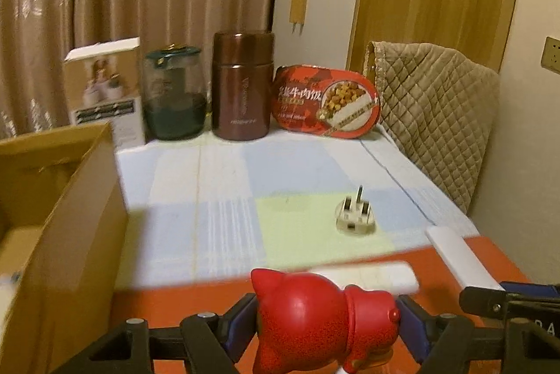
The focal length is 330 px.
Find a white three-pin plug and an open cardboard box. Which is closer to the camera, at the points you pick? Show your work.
White three-pin plug: at (355, 218), depth ≈ 39.0 cm
Open cardboard box: at (52, 214), depth ≈ 15.3 cm
Depths: 15.3 < 39.0
Closer to the camera: open cardboard box
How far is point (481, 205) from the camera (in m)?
1.008
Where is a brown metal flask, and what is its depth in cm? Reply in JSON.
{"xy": [242, 86], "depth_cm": 51.0}
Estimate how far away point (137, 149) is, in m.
0.501
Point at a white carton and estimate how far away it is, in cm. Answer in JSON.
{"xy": [103, 86], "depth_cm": 41.0}
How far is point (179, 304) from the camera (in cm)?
27.8
